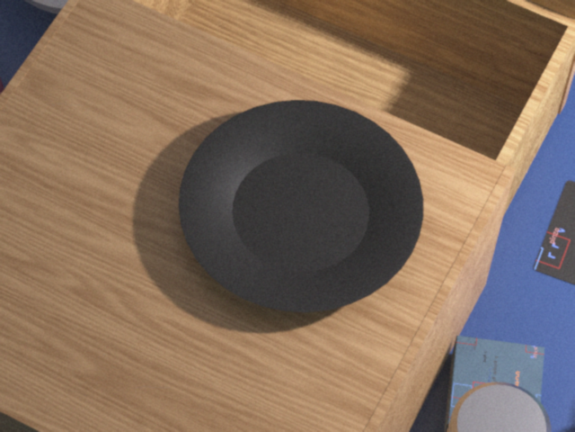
> How long would a straight line from the spot at pixel (457, 321) to the spot at pixel (484, 124) be? Measure in feet. Reply in plain English.
Best guess: 0.7 feet.
> Does the camera see the plate @ (301, 205) at a greater distance than the spot at pixel (329, 74)?
no
> Which is more close to camera, the spot at pixel (542, 279) or the spot at pixel (316, 328)? Reply in plain English.
It's the spot at pixel (316, 328).
> How do the spot at pixel (37, 129) and the spot at pixel (314, 74) compare, which is closer to the camera? Reply in plain English.
The spot at pixel (37, 129) is closest.
> Report the depth value at the spot at pixel (457, 321). Measure in feet. Reply in plain English.
Maybe 4.3 feet.
> How far from the camera would you say the spot at pixel (484, 124) is? Measure in feet. Reply in plain English.
4.7 feet, roughly.
